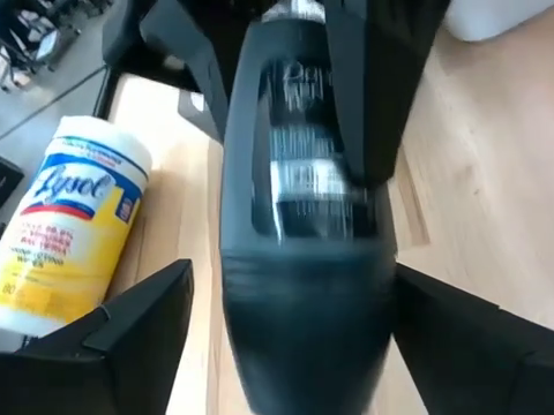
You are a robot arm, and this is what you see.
Between the spot at 448,118 and the spot at 89,118, which is at greater depth?
spot at 89,118
How far off is the spot at 84,72 from whoever took this picture (cm)? No need to be exact. Just the number.
311
Measure how far the spot at 466,353 and the spot at 261,238 are from each other. I need it in cm. No need to be exact. Just the number.
5
I want the one farther from the camera, the spot at 170,229 or the spot at 285,232.
spot at 170,229
